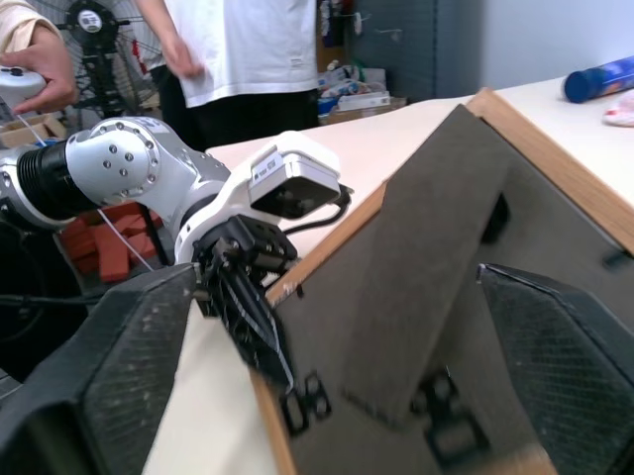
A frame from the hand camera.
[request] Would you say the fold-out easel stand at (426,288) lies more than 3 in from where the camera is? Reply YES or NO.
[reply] YES
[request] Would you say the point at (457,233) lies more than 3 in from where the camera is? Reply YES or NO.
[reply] YES
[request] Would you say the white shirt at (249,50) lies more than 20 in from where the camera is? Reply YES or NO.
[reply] YES
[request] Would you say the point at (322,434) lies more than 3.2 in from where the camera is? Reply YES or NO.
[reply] YES
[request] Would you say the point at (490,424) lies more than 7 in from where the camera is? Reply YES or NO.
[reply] NO
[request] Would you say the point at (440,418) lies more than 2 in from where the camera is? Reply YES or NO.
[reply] YES
